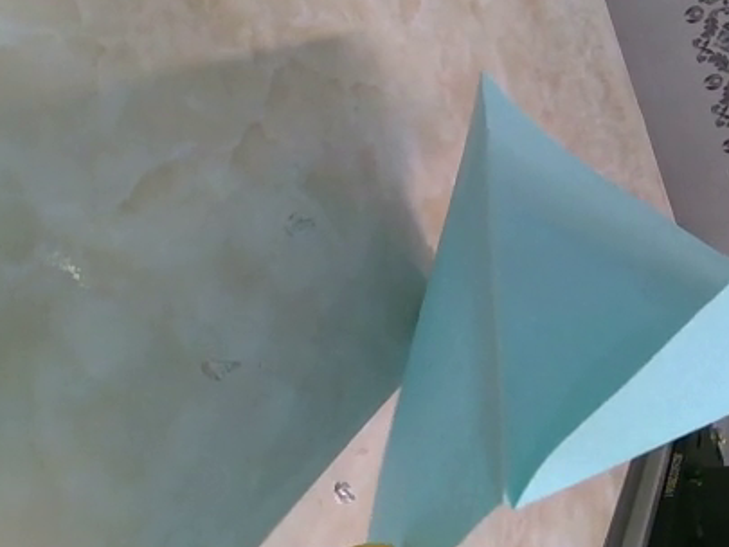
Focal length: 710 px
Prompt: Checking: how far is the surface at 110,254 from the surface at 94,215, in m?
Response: About 0.01 metres.

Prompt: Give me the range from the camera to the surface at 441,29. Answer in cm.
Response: About 31 centimetres.

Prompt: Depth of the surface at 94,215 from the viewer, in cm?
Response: About 16 centimetres.

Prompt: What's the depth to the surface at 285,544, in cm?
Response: About 18 centimetres.

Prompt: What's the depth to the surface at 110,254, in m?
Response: About 0.16 metres.

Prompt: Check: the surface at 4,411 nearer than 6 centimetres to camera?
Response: No.

